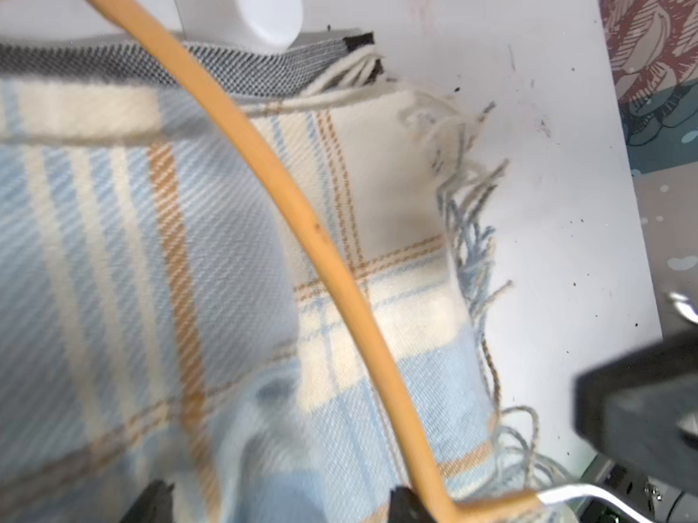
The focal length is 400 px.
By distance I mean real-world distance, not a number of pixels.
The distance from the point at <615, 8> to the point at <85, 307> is 0.680 meters.
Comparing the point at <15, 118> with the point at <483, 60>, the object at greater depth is the point at <483, 60>.
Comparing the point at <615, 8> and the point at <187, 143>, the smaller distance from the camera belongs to the point at <187, 143>.
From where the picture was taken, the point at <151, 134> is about 0.101 meters away.
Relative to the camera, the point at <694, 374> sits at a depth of 0.095 meters.
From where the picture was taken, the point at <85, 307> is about 0.090 meters away.
